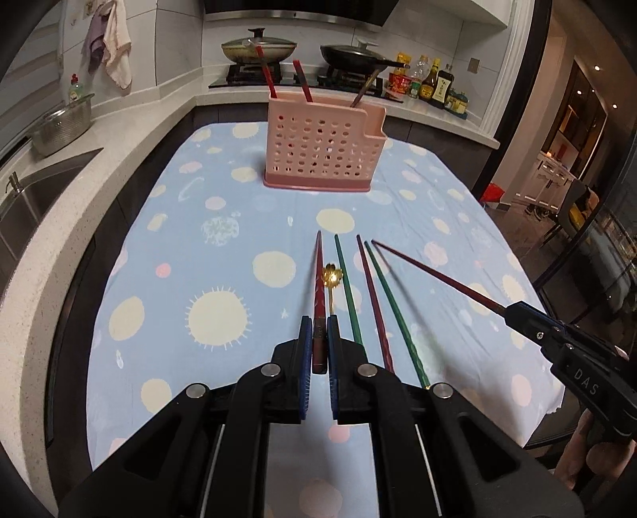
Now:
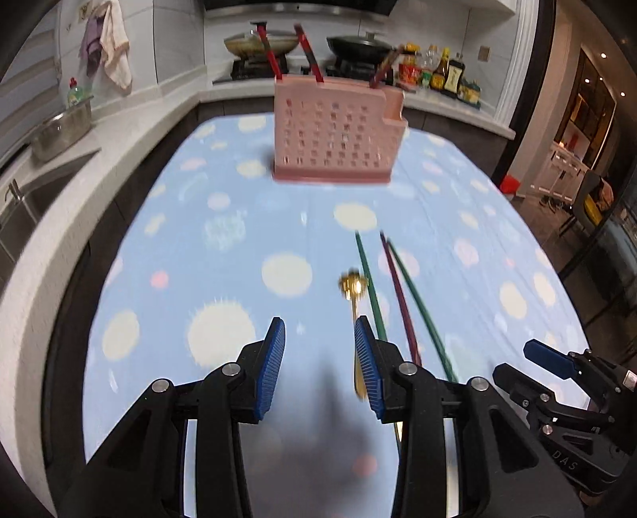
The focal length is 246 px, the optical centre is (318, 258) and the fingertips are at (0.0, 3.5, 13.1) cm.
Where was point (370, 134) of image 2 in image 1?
[353, 147]
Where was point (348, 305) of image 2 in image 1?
[325, 295]
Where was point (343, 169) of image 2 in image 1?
[327, 178]
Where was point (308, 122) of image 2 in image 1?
[297, 135]
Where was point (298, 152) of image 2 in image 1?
[287, 161]
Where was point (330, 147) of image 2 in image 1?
[316, 158]
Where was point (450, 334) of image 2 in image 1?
[416, 323]
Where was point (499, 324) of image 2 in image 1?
[463, 318]
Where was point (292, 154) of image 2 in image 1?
[282, 164]
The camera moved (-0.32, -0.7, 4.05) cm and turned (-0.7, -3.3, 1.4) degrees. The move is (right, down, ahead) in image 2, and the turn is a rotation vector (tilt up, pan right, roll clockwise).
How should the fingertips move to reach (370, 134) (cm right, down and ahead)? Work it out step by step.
Match in image 1: (353, 147)
Lens distortion: too large to triangulate
Depth by eye ≈ 29.3 cm
Right of the camera ≈ 6.9 cm
Down from the camera ≈ -16.6 cm
Offset = (right, down, depth) - fingertips = (6.9, -16.6, 29.3) - (0.0, 3.5, 13.1) = (6.9, -20.1, 16.2) cm
Would closing now pinch that exact spot? no
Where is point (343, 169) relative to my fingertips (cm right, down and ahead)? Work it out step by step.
Match in image 1: (327, 178)
Lens distortion: small
Corrected for the turn = (327, 178) rotated by (0.7, 3.3, -1.4) degrees = (339, 174)
Disparity in y = 174 - 169 = 5 px, too small to triangulate
Depth by eye ≈ 33.5 cm
Right of the camera ≈ 3.5 cm
Down from the camera ≈ -12.7 cm
Offset = (right, down, depth) - fingertips = (3.5, -12.7, 33.5) - (0.0, 3.5, 13.1) = (3.5, -16.2, 20.4) cm
Would closing now pinch that exact spot? no
